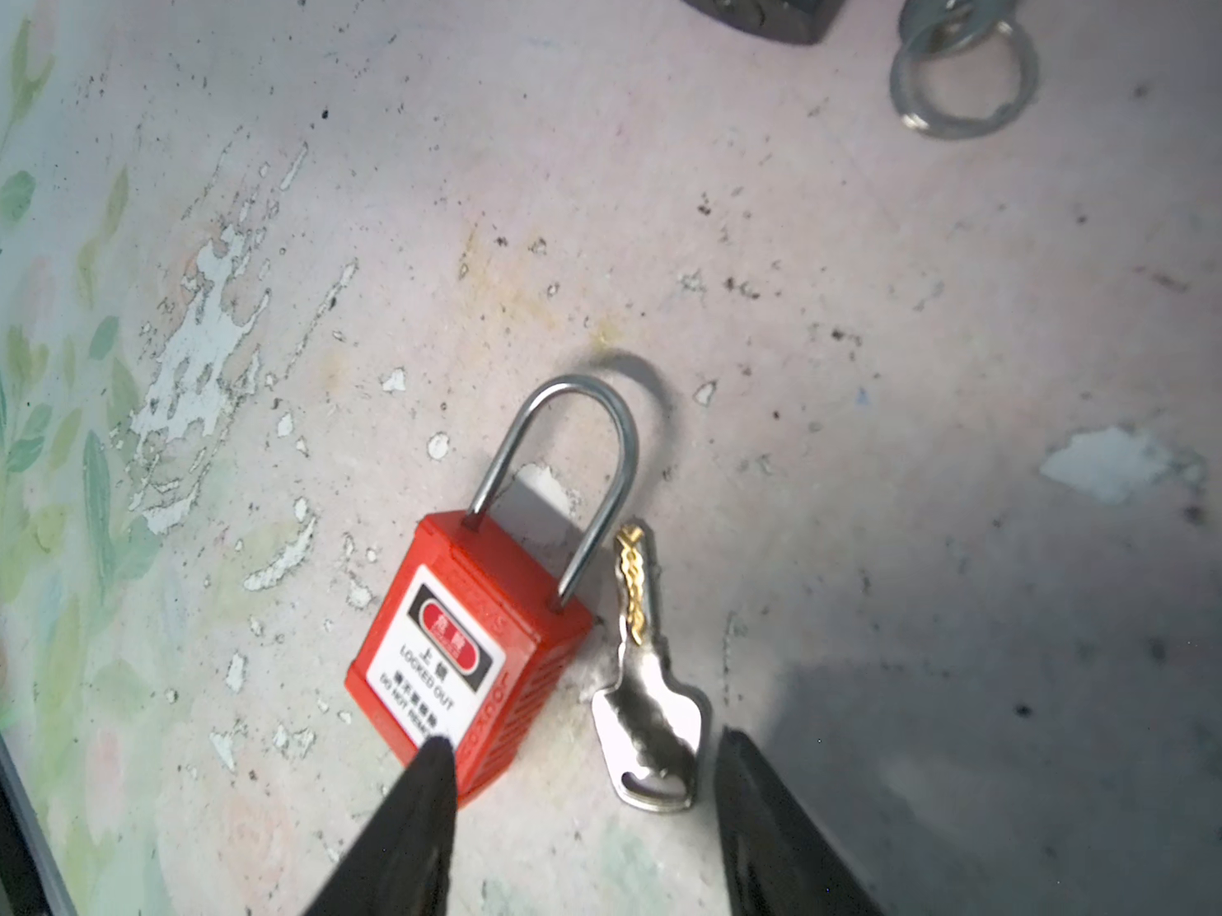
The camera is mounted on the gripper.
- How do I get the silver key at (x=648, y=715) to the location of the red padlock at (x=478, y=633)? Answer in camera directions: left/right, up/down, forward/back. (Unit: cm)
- 3.4 centimetres left, 1.6 centimetres up, 0.3 centimetres back.
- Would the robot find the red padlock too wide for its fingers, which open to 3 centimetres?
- Yes.
